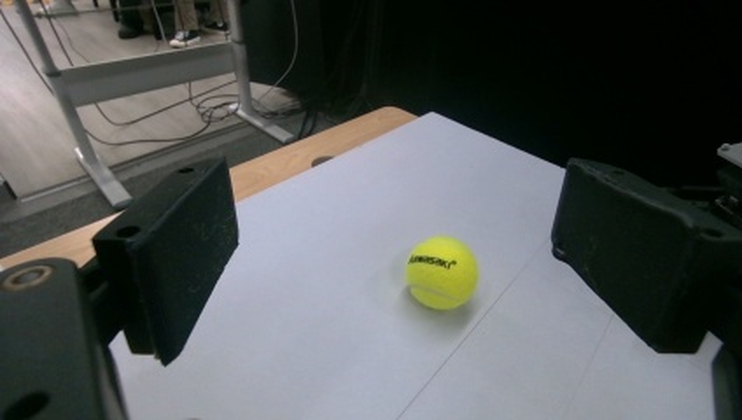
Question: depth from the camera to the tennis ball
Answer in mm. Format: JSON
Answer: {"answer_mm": 325}

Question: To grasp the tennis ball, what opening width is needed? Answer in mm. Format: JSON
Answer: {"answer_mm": 61}

